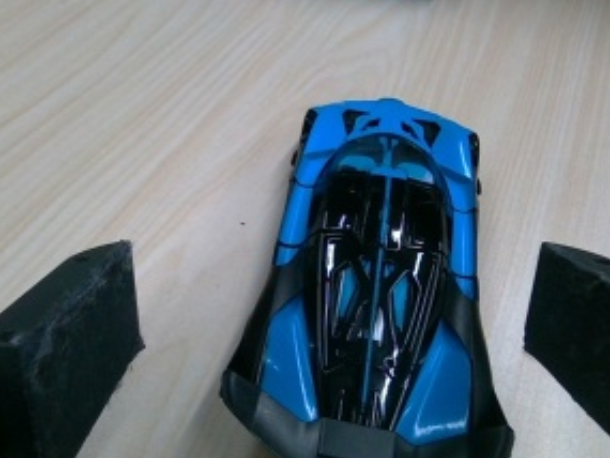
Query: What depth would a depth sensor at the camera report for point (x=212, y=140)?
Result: 0.208 m
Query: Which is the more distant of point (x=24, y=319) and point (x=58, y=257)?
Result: Point (x=58, y=257)
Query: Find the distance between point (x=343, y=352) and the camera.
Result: 0.121 m
